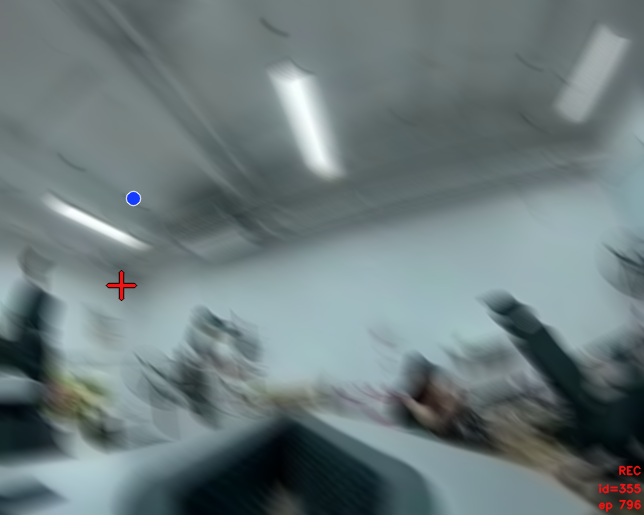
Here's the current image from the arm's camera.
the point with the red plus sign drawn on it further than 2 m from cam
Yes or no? Yes
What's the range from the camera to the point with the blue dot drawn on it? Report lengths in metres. ~2.82 m
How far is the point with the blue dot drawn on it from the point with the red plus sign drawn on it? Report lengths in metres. ~1.77 m
